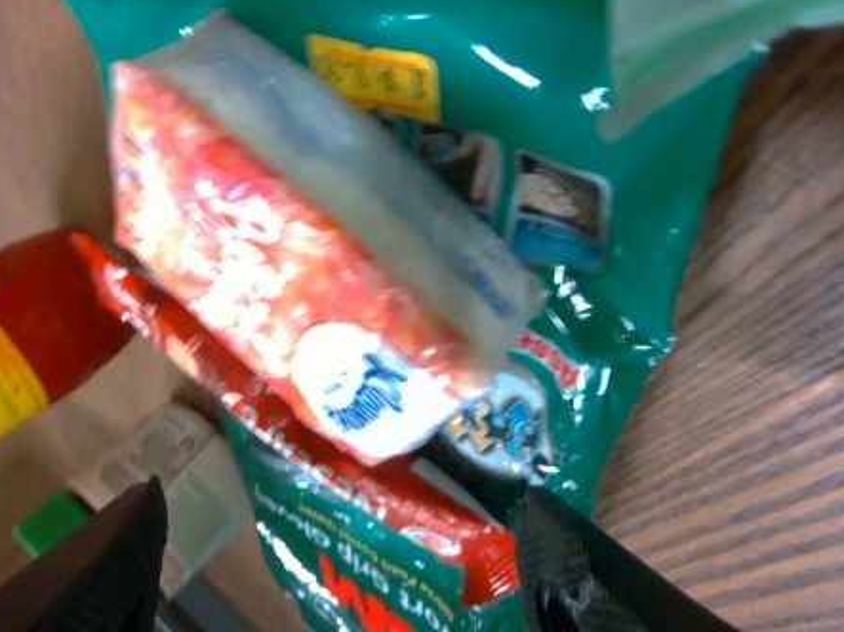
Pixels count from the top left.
(1) find the forward offset of the green lid located at (x=39, y=528) from the fingertips along the tool axis
Report lengths in inches. Format: JSON
Solution: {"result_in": 4.0}
(2) From the jaws, how far left or right is the green lid located at (x=39, y=528), in inches? Format: JSON Use signs: + is right.
Solution: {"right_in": -4.6}
(3) left or right to line up w/ the sriracha bottle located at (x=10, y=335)? Format: JSON
Solution: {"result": "left"}
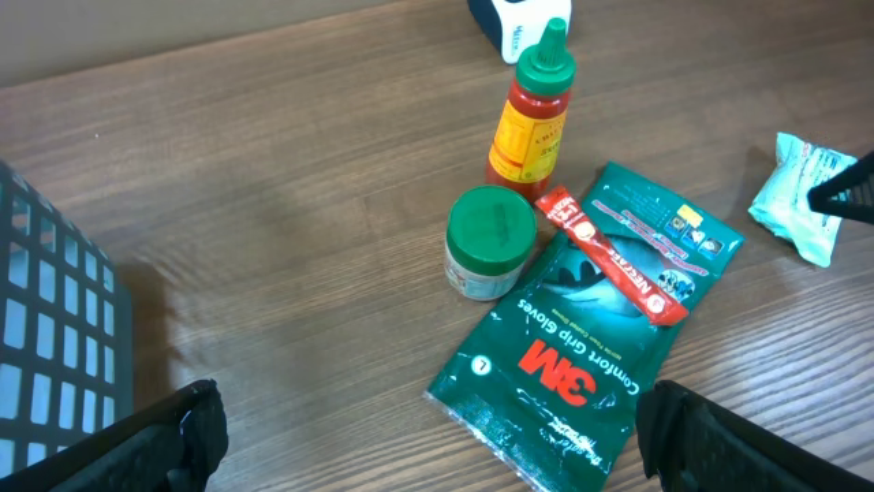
(4) find the forward offset of the red strip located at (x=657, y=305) from the fingertips along the tool axis
Report lengths in inches. Format: JSON
Solution: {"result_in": 9.5}
(5) From the jaws, how far left or right is the red strip, in inches? Format: JSON Use signs: + is right.
Solution: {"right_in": 7.2}
(6) left or right to line up w/ the green lid located at (x=493, y=223)? Format: JSON
Solution: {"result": "right"}
